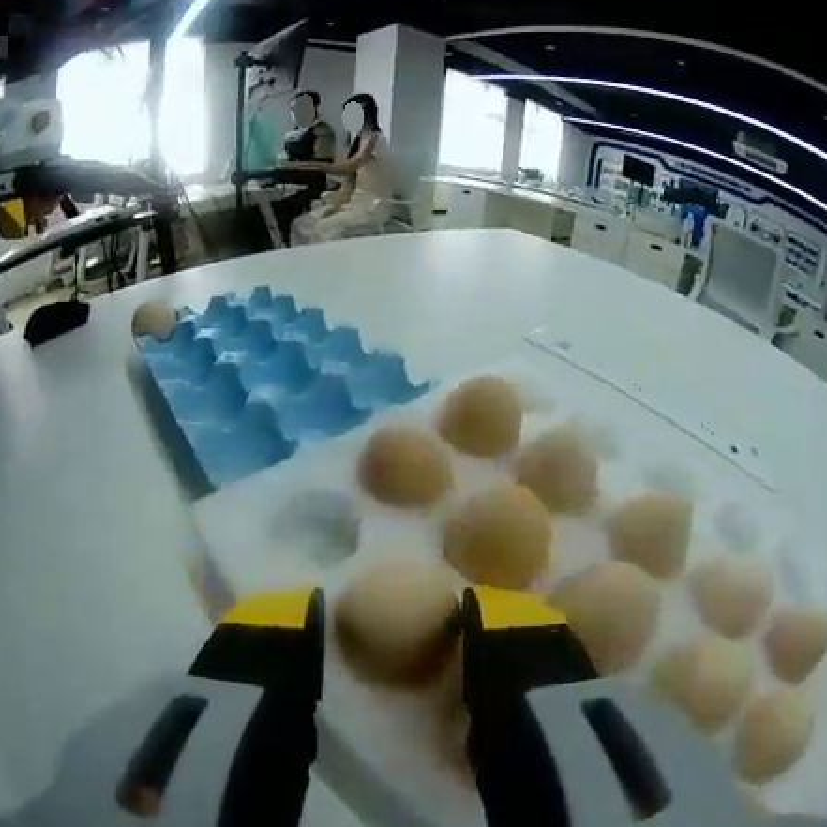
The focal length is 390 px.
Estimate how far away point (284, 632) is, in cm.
8.2
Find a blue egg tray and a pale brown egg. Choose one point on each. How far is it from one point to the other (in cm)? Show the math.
Blue egg tray: at (276, 372), depth ~ 24.5 cm
Pale brown egg: at (405, 467), depth ~ 16.0 cm
Difference across the image ~ 9.1 cm
Depth difference = 24.5 - 16.0 = 8.5 cm
Distance = sqrt(difference across the image**2 + depth difference**2) = sqrt(9.1**2 + 8.5**2) = 12.5 cm
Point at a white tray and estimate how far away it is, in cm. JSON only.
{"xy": [276, 531], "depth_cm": 14.2}
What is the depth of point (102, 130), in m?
2.316
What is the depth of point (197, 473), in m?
0.203
